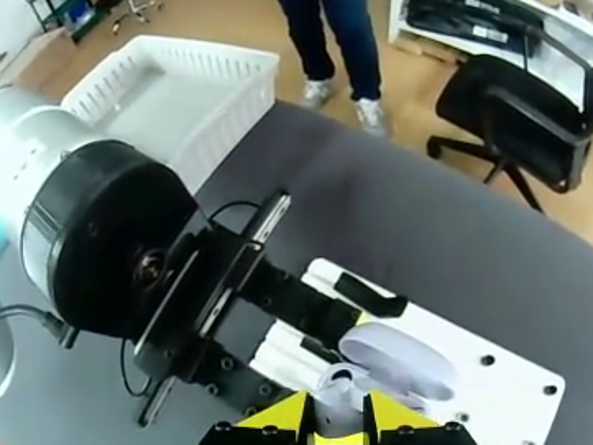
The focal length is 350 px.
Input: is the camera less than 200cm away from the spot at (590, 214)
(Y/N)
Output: Y
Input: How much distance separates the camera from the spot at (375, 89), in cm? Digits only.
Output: 130.7
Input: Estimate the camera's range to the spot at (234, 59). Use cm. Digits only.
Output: 47.0
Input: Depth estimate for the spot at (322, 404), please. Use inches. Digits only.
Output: 4.1
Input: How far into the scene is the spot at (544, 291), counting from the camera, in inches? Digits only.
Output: 12.0
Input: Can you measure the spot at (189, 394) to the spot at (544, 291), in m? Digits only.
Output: 0.393
